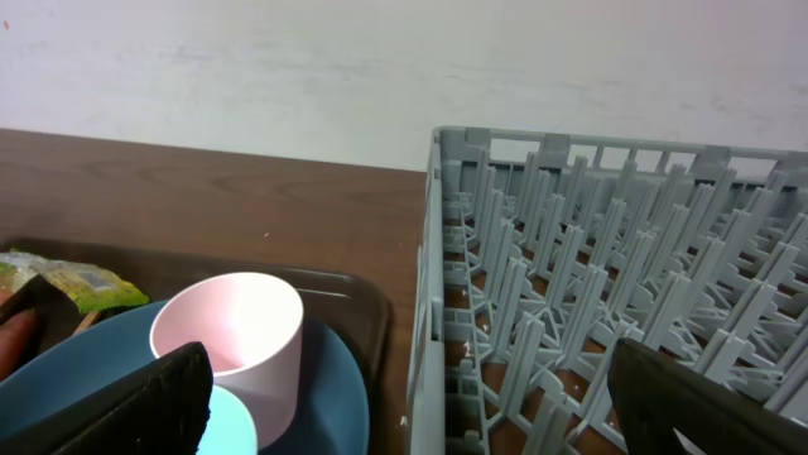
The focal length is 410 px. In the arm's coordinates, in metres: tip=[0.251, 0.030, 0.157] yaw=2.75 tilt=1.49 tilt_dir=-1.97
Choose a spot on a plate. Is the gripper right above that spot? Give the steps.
Plate: at (105, 353)
Where the gripper would land: below the picture
Gap right in the picture ~ -0.180 m
Gap up in the picture ~ 0.114 m
Picture right, in the arm's axes = (cos(yaw), sin(yaw)) = (cos(2.75), sin(2.75)) = (-0.924, 0.382)
Picture up, in the arm's axes = (-sin(yaw), cos(yaw)) = (-0.382, -0.924)
Move = gap right * picture right + gap up * picture up = -0.180 * (-0.924, 0.382) + 0.114 * (-0.382, -0.924) = (0.123, -0.174) m
Target = tip + move = (0.251, 0.030) + (0.123, -0.174) = (0.374, -0.144) m
Length of the move = sqrt(0.123**2 + (-0.174)**2) = 0.213 m
Lined up (within 0.02 m)? 0.213 >= 0.02, so no
